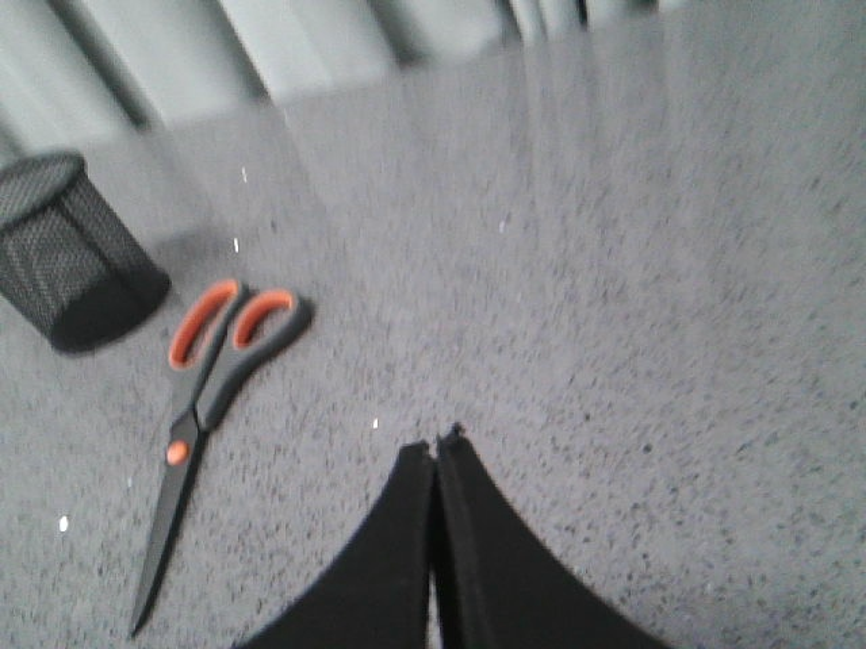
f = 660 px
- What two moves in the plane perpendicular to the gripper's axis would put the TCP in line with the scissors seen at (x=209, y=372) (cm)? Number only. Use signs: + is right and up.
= -11.8, -8.2
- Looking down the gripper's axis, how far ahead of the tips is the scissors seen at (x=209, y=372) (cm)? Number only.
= 21.8
